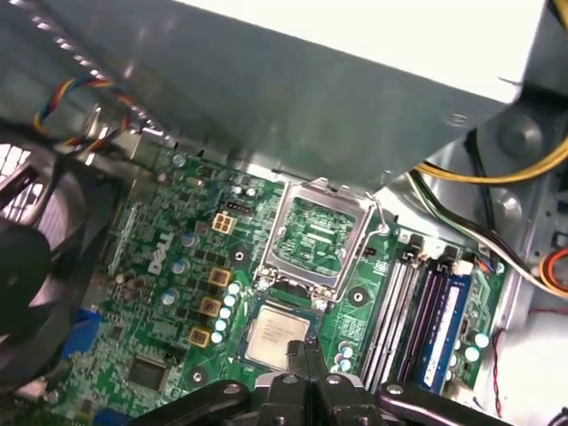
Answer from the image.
* **the cpu at (x=278, y=336) to the green motherboard at (x=160, y=293) dist:** 7.6 centimetres
* **farther of the surface at (x=413, y=38) and the green motherboard at (x=160, y=293):** the green motherboard at (x=160, y=293)
* **estimated depth of the surface at (x=15, y=169):** 14.2 centimetres
* **nearest pick (the surface at (x=283, y=74), the cpu at (x=278, y=336)):** the surface at (x=283, y=74)
* **the surface at (x=289, y=338)-the surface at (x=330, y=131) closer to camera:** the surface at (x=330, y=131)
* **Euclidean the surface at (x=537, y=283)–the surface at (x=400, y=25):** 18.7 centimetres
* **true distance the surface at (x=330, y=131) to the surface at (x=289, y=338):** 12.7 centimetres
* **distance camera to the surface at (x=537, y=283):** 19.7 centimetres
